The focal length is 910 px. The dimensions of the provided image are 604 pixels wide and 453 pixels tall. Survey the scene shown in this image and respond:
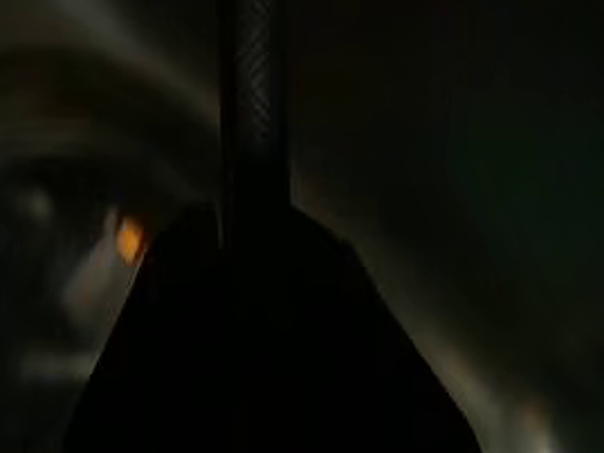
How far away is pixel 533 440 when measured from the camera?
1.529 ft

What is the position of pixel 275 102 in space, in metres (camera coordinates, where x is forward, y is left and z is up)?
(0.095, 0.003, 0.013)

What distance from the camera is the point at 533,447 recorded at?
0.467 m

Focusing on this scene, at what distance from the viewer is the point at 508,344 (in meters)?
0.443

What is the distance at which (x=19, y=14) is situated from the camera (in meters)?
0.308

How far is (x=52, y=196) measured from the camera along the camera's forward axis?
26.6 cm

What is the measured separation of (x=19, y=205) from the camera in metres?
0.262

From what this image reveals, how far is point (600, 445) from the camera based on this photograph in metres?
0.460

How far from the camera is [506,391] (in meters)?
0.456

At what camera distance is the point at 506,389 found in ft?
1.496
